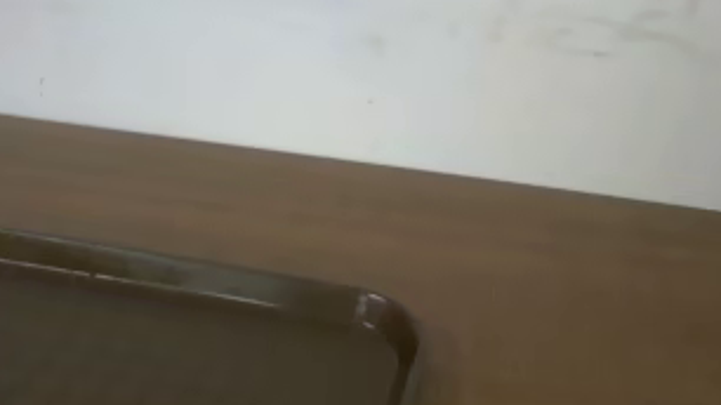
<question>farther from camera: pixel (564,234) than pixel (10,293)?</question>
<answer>Yes.</answer>
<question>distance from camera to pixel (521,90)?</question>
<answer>Around 59.3cm.</answer>
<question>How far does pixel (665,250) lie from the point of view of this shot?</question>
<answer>Around 53.3cm.</answer>
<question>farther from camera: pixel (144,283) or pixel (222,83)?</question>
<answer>Pixel (222,83).</answer>
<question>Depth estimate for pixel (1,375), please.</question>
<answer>Around 38.0cm.</answer>
